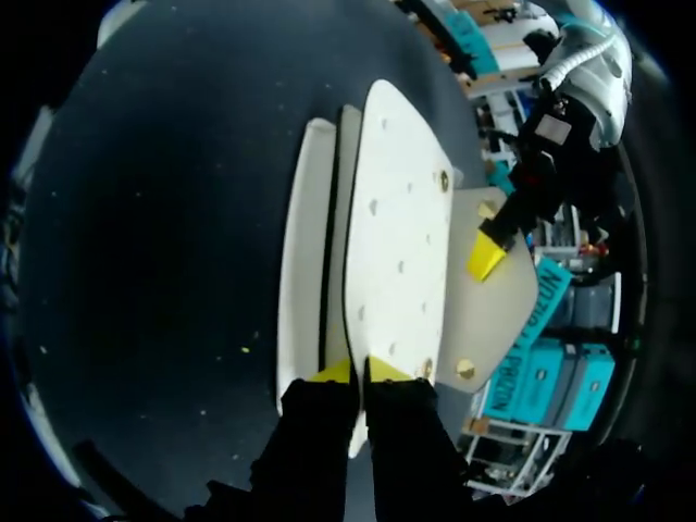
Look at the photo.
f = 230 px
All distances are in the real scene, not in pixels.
Question: Tell me how far it is between the spot at <475, 208> and the spot at <243, 450>. Tell me briefly.
Answer: Straight line: 26.2 cm.

Question: how far is the spot at <262, 198> from the spot at <400, 197> in real life
Answer in a sentence.
Answer: I get 7.6 cm.

Question: Which object lies further away from the lens, the spot at <262, 198> or the spot at <475, 208>? Tell me briefly.
Answer: Probably the spot at <475, 208>.

Question: How much is the distance from the spot at <283, 183> to the spot at <374, 291>? Tell me briefly.
Answer: About 8.0 cm, straight-line.

